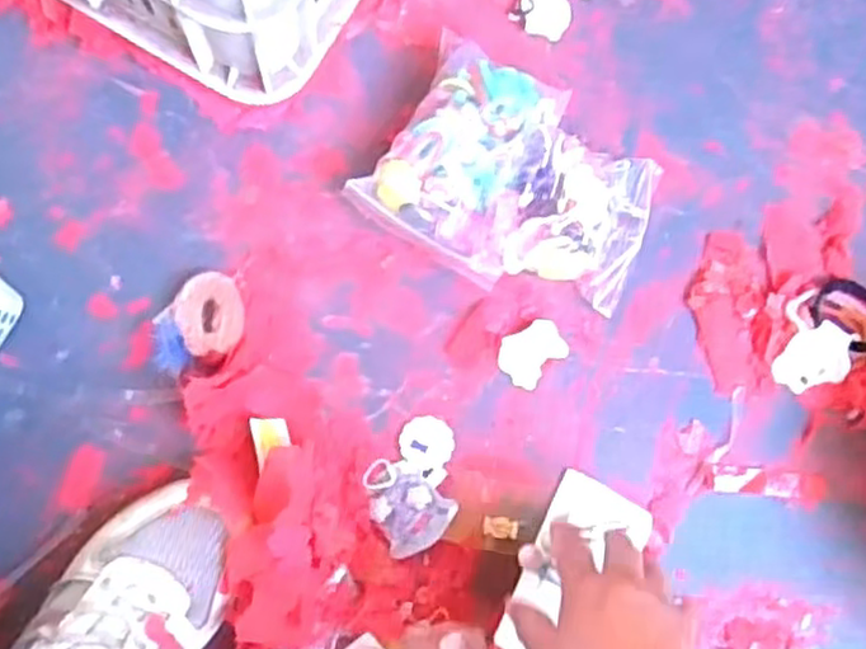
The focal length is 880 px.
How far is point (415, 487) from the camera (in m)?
0.554
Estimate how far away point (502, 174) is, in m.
0.558
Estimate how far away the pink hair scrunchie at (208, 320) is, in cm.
56.7
